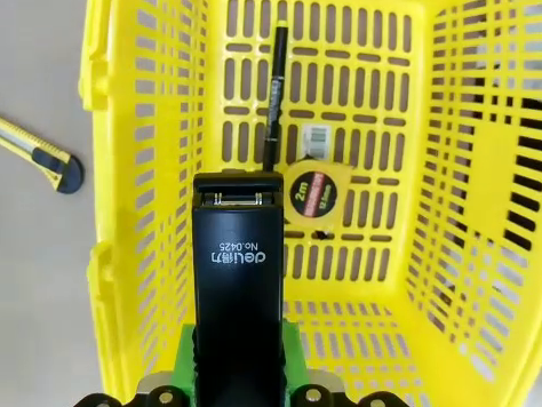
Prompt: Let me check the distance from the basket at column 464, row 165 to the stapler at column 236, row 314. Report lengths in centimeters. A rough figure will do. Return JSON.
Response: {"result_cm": 25}

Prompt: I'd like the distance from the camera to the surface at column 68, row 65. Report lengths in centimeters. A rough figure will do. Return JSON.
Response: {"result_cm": 33}

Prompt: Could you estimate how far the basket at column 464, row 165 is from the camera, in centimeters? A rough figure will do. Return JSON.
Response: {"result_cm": 30}

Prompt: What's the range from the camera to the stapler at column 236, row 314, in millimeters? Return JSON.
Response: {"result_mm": 112}

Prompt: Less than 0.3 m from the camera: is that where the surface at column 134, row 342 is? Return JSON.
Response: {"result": true}

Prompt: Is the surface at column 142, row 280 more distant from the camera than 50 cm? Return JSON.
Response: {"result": false}

